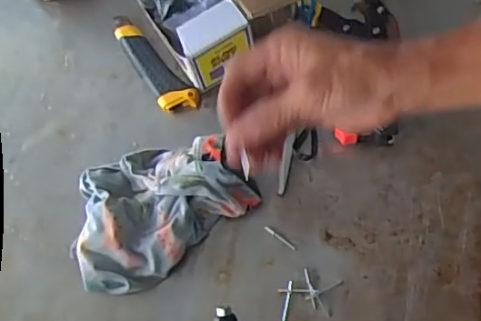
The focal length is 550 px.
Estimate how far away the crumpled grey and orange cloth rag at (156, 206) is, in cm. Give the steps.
Edge pixels: (72, 253), (255, 183)
True size across the line of sight ≈ 19.9 cm
Size in pixels = sqrt((255 - 72)^2 + (253 - 183)^2) = 196 px
Depth = focal length * true size / size in pixels = 550 * 19.9 / 196 = 55.8 cm
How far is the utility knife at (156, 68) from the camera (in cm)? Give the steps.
Edge pixels: (114, 21), (196, 109)
True size across the line of sight ≈ 13.8 cm
Size in pixels = sqrt((196 - 114)^2 + (109 - 21)^2) = 120 px
Depth = focal length * true size / size in pixels = 550 * 13.8 / 120 = 63.2 cm
